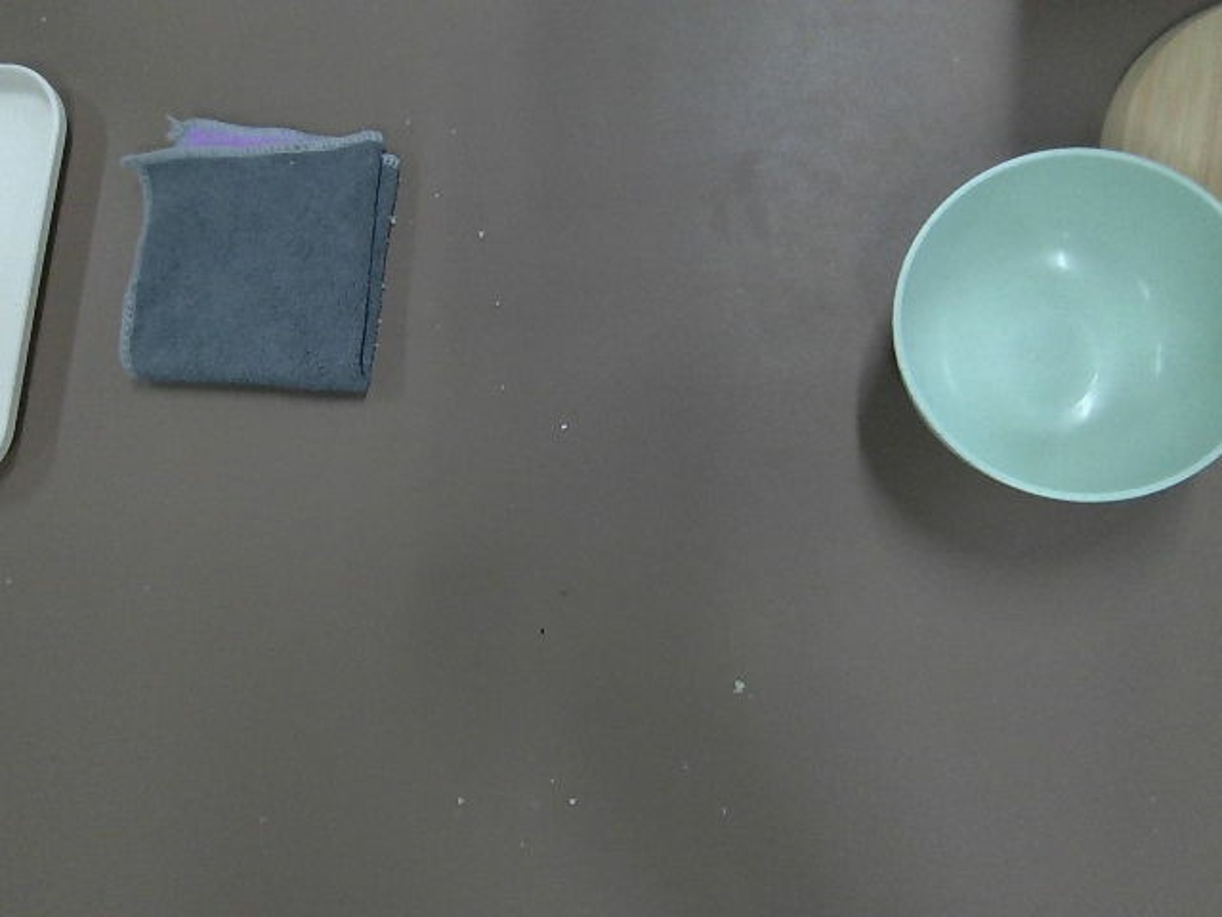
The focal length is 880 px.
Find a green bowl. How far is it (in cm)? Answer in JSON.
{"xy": [1058, 295], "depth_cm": 37.1}
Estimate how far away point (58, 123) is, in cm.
45.6
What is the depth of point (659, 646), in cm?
39.0
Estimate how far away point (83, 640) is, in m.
0.427
